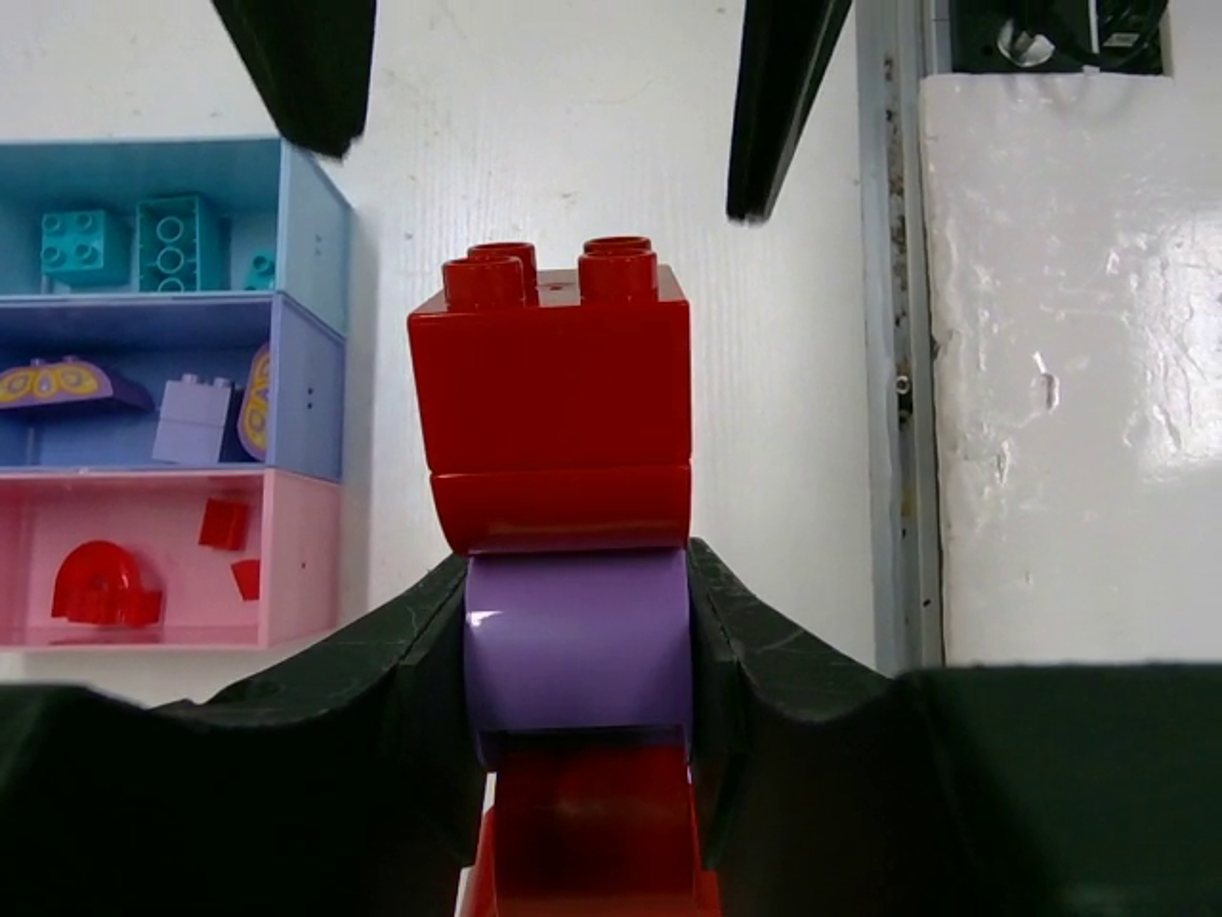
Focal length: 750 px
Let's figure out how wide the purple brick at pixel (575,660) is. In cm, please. Roughly 3.1 cm.
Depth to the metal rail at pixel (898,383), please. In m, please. Roughly 0.386 m.
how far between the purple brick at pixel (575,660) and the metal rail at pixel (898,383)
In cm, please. Roughly 33.0 cm.
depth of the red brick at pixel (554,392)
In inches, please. Roughly 3.4 in.
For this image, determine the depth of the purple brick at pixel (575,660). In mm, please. Roughly 101 mm.
